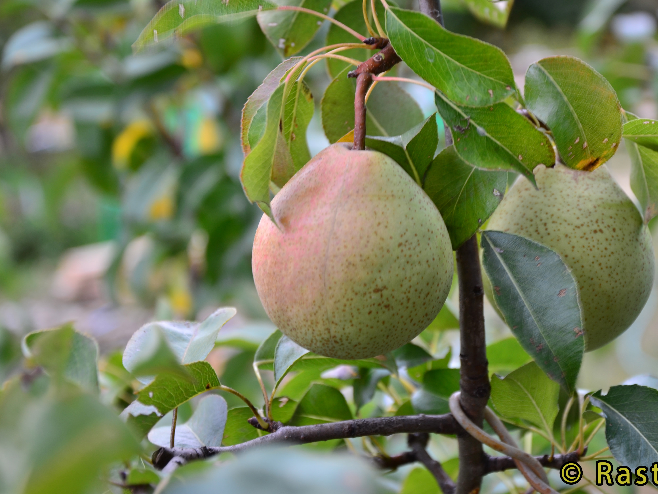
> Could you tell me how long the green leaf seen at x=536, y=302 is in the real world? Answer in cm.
Estimated 7.0 cm.
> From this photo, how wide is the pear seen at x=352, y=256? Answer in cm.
About 8.2 cm.
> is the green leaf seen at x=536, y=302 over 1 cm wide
Yes
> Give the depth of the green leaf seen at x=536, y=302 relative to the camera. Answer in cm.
That's 38.4 cm.
